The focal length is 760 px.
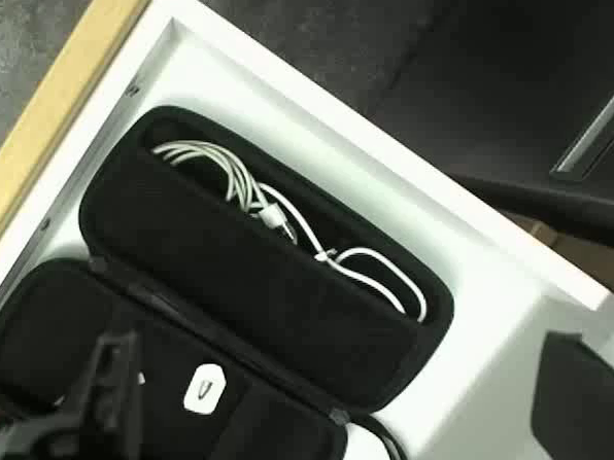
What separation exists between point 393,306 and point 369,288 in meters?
0.018

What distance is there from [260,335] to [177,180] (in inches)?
4.27

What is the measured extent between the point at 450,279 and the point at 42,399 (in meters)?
0.265

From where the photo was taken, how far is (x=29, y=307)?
1.414ft

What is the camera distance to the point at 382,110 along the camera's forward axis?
3.496ft

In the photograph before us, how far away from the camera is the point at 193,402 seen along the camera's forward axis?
46.3 cm

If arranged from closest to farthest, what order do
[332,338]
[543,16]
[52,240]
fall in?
[52,240]
[332,338]
[543,16]

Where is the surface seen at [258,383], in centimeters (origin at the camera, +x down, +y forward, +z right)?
(9.6, 46.7, -3.1)

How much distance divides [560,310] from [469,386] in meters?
0.072

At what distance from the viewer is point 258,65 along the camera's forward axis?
38.9 centimetres

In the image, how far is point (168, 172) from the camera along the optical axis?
0.446 m

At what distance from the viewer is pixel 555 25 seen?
690mm

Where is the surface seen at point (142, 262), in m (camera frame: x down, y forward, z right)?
(0.020, 0.450, -0.100)

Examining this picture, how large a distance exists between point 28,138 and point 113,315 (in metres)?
0.142

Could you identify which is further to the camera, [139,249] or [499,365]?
[499,365]

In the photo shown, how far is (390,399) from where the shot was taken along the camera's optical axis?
47.7 cm

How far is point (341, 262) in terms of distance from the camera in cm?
47.8

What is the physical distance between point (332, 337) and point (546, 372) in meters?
0.311

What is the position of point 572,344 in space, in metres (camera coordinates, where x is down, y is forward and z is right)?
(0.023, 0.159, 0.052)

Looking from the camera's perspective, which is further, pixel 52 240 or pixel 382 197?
pixel 382 197

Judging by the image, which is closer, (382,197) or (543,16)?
(382,197)

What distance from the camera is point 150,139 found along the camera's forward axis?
0.450 metres

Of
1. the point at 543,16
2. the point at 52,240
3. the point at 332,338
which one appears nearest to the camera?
the point at 52,240
